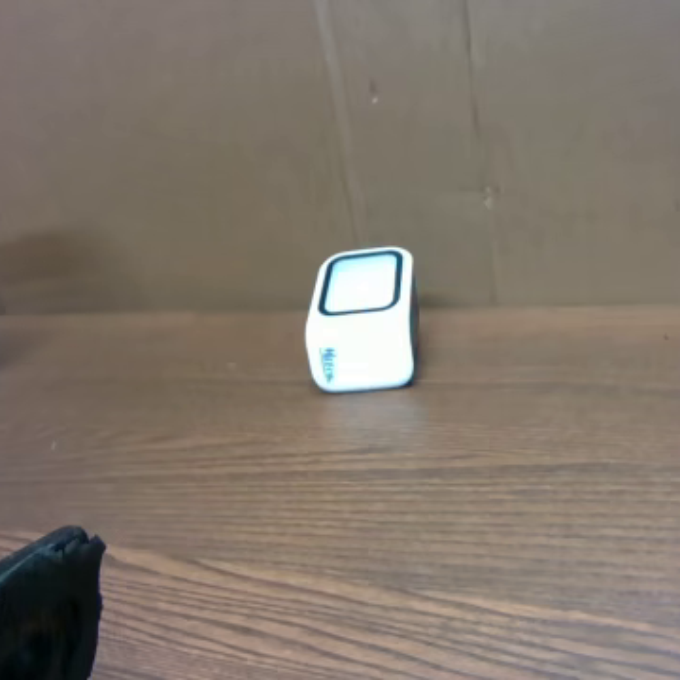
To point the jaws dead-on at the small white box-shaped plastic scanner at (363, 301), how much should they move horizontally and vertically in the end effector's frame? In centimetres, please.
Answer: left 5.4 cm, down 12.0 cm
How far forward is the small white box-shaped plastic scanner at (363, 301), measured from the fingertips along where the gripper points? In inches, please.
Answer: 16.6 in
